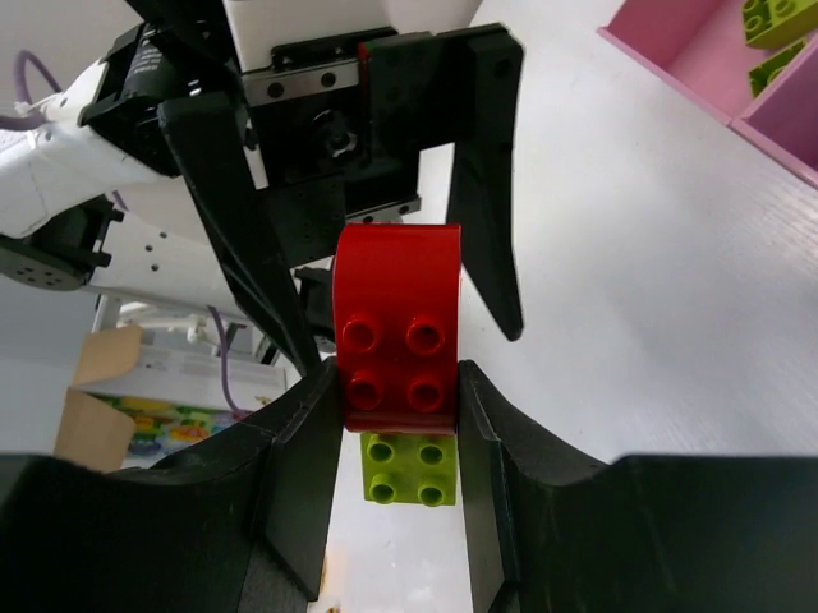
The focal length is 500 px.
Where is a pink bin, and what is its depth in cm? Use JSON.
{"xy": [716, 64], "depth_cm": 34.6}
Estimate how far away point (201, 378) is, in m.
0.899
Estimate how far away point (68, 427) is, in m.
0.808
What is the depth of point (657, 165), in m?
0.372
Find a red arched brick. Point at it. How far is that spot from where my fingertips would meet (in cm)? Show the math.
Where the fingertips would meet: pixel (400, 367), depth ≈ 14.9 cm
Red arched brick: pixel (395, 345), depth ≈ 12.6 cm
Ahead = object depth − fingertip depth = 12.6 − 14.9 = -2.3 cm
Right of the fingertips ≈ 0.0 cm
Down from the fingertips ≈ -0.8 cm
Straight-line distance = √(ahead² + right² + down²) = √((-2.3)² + 0.0² + (-0.8)²) = 2.4 cm
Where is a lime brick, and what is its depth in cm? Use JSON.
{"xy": [409, 469], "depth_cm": 15.8}
